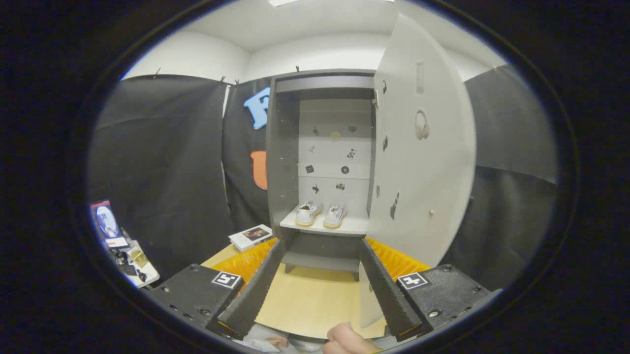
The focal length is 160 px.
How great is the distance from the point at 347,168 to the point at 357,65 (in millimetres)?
1067

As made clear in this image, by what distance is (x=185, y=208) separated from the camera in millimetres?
762

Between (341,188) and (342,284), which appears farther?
(341,188)

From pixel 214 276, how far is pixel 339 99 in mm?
817

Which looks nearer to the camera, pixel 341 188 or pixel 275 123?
pixel 275 123

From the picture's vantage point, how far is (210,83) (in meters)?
0.754

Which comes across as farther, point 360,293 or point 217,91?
point 217,91

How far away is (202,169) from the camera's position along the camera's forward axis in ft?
2.900

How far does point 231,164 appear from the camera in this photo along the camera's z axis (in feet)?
3.424

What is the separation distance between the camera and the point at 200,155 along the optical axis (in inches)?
33.73

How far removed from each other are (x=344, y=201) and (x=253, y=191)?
0.672m

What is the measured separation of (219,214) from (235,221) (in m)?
0.170

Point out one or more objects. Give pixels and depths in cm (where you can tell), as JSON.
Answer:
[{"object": "book", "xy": [251, 237], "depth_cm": 75.1}, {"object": "shoe cabinet", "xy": [283, 162], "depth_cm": 62.2}, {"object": "small bench", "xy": [140, 268]}, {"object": "white shelf", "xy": [354, 226], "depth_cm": 57.0}]

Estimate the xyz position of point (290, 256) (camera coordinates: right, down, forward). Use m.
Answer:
(-0.124, 0.381, 0.595)

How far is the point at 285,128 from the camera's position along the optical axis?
613 mm

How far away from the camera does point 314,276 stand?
60.1 centimetres

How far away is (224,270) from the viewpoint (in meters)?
0.077

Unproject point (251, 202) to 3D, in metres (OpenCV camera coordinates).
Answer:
(-0.504, 0.203, 1.083)
